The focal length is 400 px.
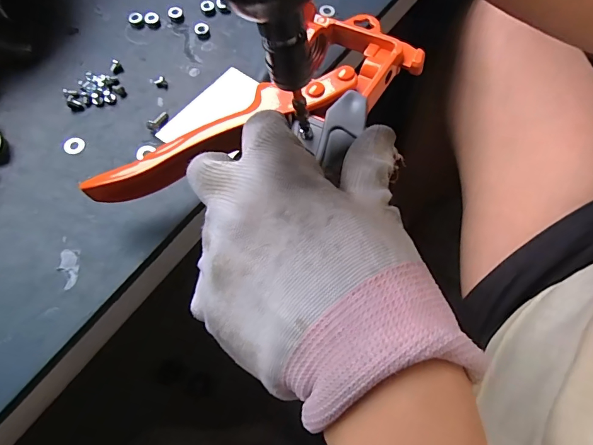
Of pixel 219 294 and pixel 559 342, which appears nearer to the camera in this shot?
pixel 219 294

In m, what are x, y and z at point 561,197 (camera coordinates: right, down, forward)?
(0.241, -0.023, 0.363)

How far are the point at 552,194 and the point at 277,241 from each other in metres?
0.337

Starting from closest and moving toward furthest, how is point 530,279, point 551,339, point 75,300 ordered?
1. point 75,300
2. point 551,339
3. point 530,279

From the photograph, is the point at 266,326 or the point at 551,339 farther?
the point at 551,339

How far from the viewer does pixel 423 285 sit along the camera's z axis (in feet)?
0.438

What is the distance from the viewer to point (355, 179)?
17.5 cm

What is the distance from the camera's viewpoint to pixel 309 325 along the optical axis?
131mm

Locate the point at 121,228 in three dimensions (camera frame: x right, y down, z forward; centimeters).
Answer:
(-10.3, 0.4, 23.6)

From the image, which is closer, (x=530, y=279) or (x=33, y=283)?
(x=33, y=283)

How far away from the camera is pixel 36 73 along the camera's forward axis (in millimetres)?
280

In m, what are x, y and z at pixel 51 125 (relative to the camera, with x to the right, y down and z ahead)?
(-0.160, -0.063, 0.263)

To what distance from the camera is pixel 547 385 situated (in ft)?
0.831

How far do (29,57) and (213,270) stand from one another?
0.243 meters

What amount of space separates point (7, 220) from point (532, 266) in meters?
0.407

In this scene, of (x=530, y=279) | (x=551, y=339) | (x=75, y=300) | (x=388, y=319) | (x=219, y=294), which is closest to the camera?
(x=388, y=319)

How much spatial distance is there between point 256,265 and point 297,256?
0.60 inches

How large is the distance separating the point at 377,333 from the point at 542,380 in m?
0.202

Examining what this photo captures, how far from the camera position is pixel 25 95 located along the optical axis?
0.273 meters

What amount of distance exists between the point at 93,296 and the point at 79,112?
128 millimetres

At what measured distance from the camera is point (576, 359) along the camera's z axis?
0.250 metres

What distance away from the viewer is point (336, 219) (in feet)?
0.445

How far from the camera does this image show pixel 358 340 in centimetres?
12.3
